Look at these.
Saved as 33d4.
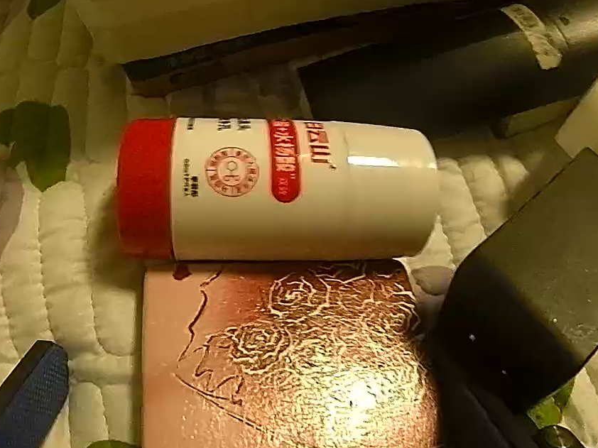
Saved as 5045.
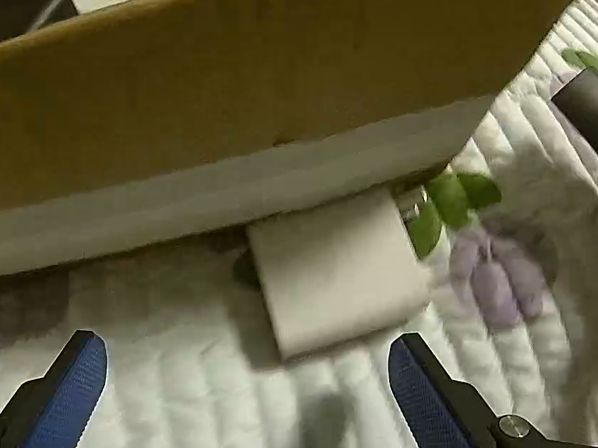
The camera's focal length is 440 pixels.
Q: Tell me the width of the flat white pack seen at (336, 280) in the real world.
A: 5.0cm
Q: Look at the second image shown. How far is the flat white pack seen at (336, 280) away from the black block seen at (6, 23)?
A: 16.0cm
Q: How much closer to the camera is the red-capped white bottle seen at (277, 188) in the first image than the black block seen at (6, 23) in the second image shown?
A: 5.1cm
